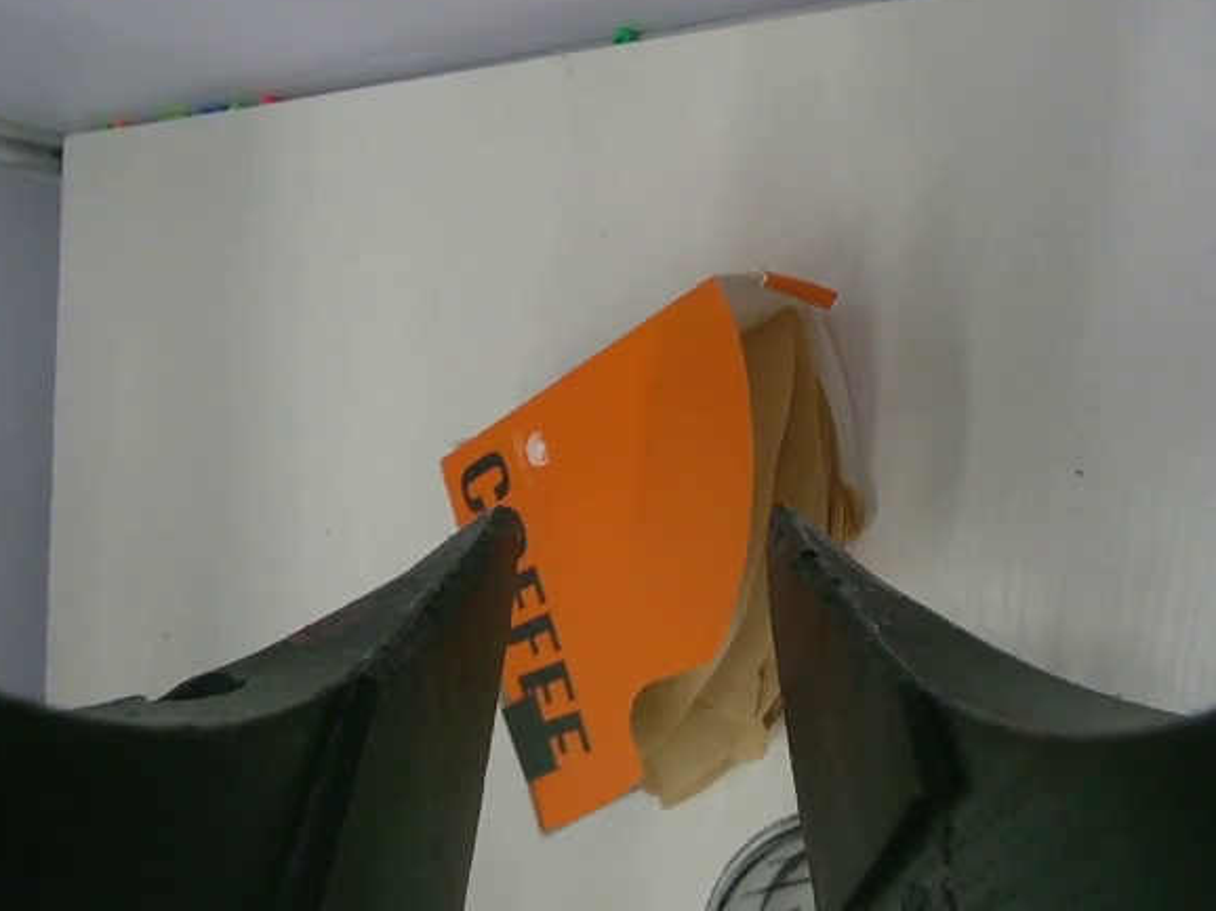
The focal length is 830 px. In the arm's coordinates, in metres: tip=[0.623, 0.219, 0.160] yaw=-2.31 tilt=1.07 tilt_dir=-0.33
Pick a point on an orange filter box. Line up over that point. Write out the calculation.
Orange filter box: pixel (623, 468)
Where the gripper would land: (861, 503)
Offset right in the picture ~ -0.050 m
Offset up in the picture ~ 0.010 m
Picture right, in the arm's axes = (cos(yaw), sin(yaw)) = (cos(-2.31), sin(-2.31)) = (-0.674, -0.739)
Picture up, in the arm's axes = (-sin(yaw), cos(yaw)) = (0.739, -0.674)
Move = offset right * picture right + offset up * picture up = -0.050 * (-0.674, -0.739) + 0.010 * (0.739, -0.674) = (0.041, 0.030) m
New position = tip + move = (0.623, 0.219) + (0.041, 0.030) = (0.664, 0.249) m
Length of the move = sqrt(0.041**2 + 0.030**2) = 0.051 m
Lined up already (within 0.02 m)? 0.051 >= 0.02, so no
